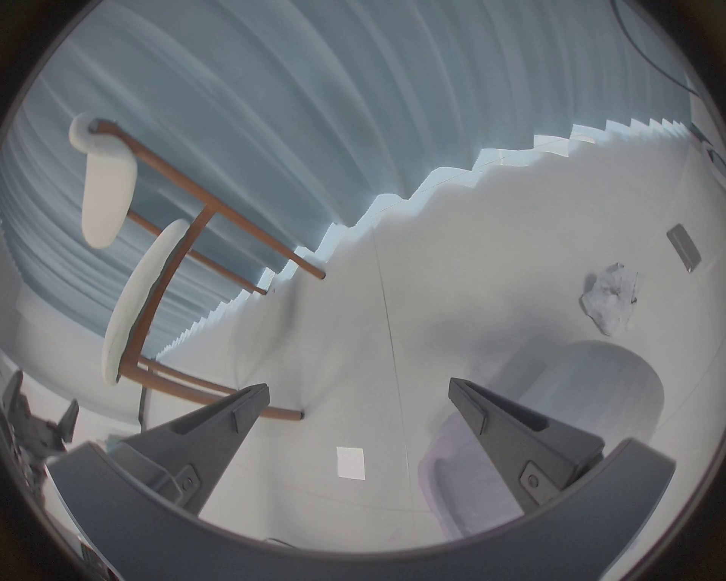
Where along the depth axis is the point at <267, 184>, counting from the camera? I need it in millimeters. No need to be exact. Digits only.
500

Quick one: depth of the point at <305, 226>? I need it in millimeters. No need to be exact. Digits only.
637

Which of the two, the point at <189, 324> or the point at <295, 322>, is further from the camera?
point at <189, 324>

